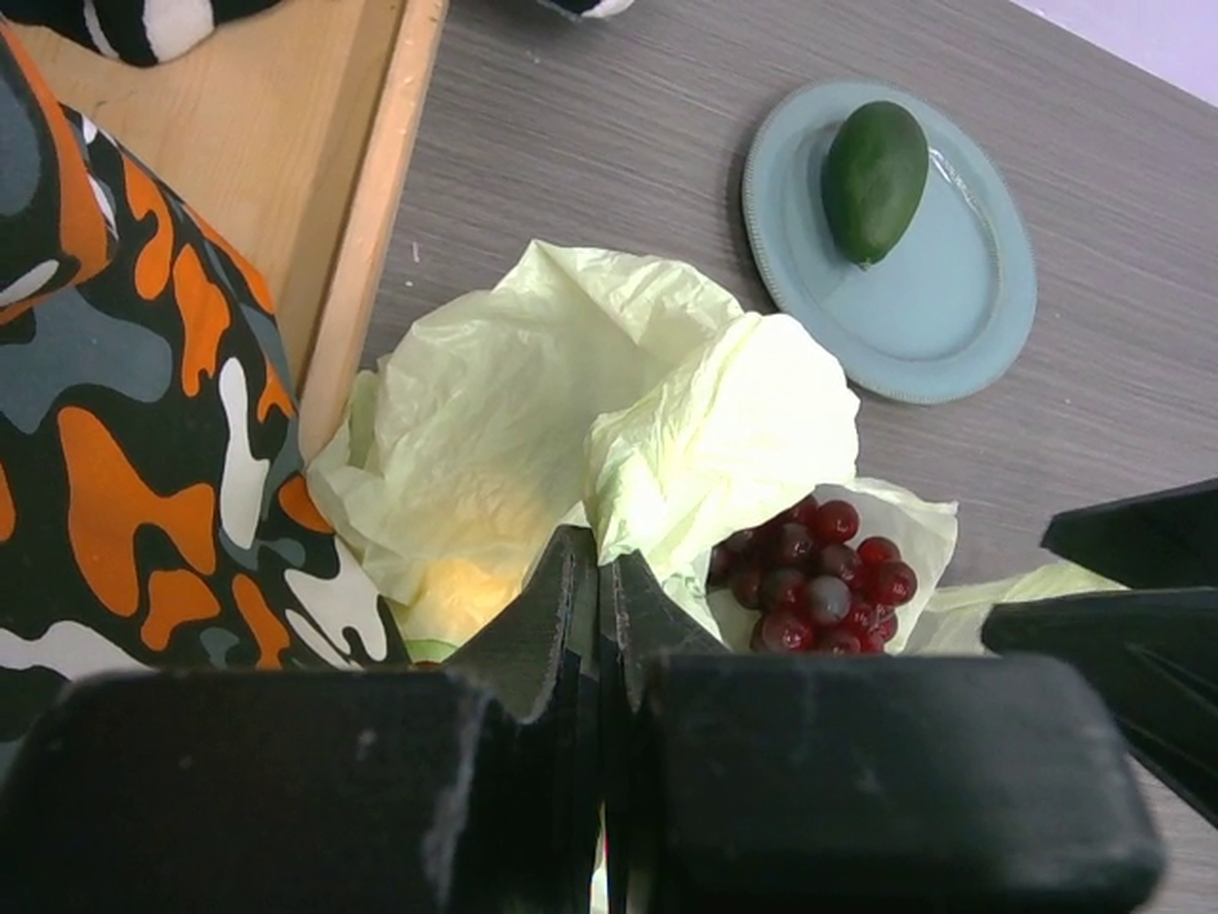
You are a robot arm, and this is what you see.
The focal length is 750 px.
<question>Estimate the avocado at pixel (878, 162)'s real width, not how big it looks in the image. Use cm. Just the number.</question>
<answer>6.0</answer>
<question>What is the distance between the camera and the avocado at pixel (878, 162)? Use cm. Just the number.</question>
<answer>42.3</answer>
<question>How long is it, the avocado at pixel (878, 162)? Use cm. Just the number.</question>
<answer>8.8</answer>
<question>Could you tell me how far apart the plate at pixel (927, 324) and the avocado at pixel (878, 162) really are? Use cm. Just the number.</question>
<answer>10.7</answer>
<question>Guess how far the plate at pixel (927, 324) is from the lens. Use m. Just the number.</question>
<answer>0.468</answer>
